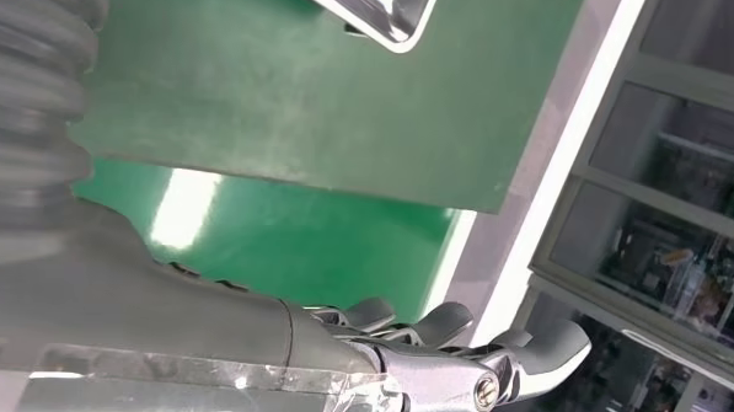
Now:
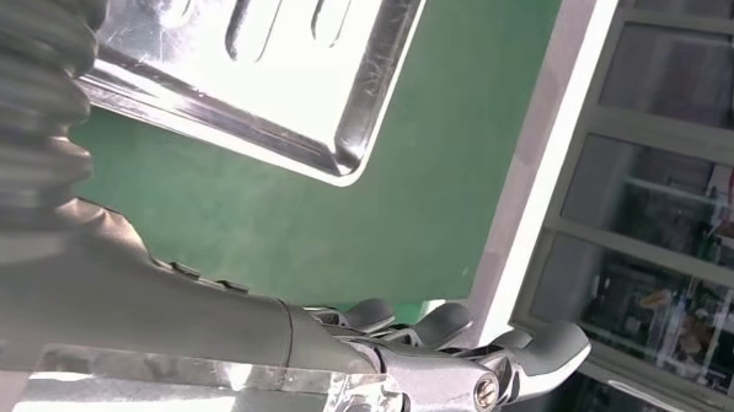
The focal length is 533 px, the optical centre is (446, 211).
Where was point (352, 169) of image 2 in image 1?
[406, 36]
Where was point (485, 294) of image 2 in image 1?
[506, 235]
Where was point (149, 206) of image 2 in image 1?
[208, 61]
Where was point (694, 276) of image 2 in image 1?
[719, 234]
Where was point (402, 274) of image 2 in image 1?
[437, 178]
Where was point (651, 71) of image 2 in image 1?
[697, 22]
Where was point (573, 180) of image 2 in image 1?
[605, 130]
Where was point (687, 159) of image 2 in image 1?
[726, 116]
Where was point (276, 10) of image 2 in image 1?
out of view
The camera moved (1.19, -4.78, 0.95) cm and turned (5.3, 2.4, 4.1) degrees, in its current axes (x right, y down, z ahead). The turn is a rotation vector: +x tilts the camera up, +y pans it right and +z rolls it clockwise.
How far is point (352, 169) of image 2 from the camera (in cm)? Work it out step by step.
In image 1: (406, 36)
Lens distortion: small
Without the rotation = (406, 36) rotated by (-5.3, -2.4, -4.1) degrees = (374, 92)
Shift in y = 92 - 169 = -77 px
Pixels from centre = 92 - 211 = -119 px
Depth = (focal length * move down - pixels from centre * move ahead) / shift = (533 * (-4.78) - (-119) * 0.95) / (-77) = (-2547.74 - (-113.05)) / (-77) = -2434.69 / (-77) = 31.6 cm
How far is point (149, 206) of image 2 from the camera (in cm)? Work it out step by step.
In image 1: (208, 61)
Lens distortion: small
Without the rotation = (208, 61) rotated by (-5.3, -2.4, -4.1) degrees = (177, 129)
Shift in y = 129 - 206 = -77 px
Pixels from centre = 129 - 211 = -82 px
Depth = (focal length * move down - pixels from centre * move ahead) / shift = (533 * (-4.78) - (-82) * 0.95) / (-77) = (-2547.74 - (-77.9)) / (-77) = -2469.84 / (-77) = 32.1 cm
